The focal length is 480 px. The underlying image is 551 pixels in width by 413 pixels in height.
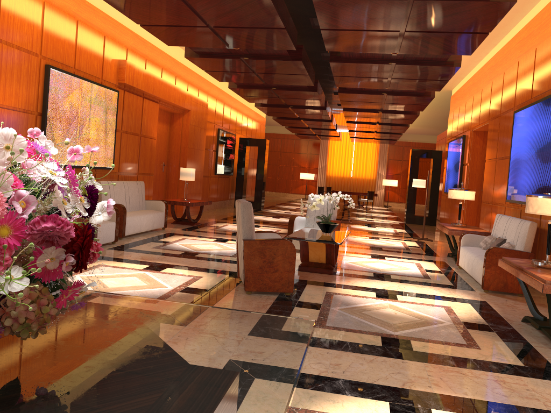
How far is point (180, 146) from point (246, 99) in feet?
7.64

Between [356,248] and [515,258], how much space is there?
4.32 m

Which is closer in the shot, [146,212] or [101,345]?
[101,345]

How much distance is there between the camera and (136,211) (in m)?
8.83

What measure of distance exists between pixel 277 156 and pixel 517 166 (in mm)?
21527

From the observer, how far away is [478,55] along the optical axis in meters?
10.3

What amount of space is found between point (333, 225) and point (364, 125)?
10833mm

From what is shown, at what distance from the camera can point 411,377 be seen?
3.16m

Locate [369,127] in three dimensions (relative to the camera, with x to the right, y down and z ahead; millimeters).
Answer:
(3477, -2200, 17555)

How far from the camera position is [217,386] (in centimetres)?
116

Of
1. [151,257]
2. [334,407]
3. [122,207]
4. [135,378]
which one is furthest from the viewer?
[122,207]

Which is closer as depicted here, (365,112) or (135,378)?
(135,378)

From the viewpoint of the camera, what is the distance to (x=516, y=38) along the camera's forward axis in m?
8.11

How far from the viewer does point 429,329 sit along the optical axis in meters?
4.25

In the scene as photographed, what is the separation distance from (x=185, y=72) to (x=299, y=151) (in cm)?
1660

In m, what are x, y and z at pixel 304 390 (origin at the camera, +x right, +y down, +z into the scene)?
(0.17, 1.21, 2.84)

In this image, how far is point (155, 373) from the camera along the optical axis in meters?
1.20

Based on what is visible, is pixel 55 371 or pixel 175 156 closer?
pixel 55 371

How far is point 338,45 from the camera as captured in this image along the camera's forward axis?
7.15m

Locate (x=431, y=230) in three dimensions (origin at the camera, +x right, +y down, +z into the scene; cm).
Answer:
(460, 127, 1408)

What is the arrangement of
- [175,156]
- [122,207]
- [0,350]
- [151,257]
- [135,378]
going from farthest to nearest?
[175,156], [122,207], [151,257], [0,350], [135,378]

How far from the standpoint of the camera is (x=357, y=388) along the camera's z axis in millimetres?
2929

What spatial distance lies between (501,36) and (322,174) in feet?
62.5
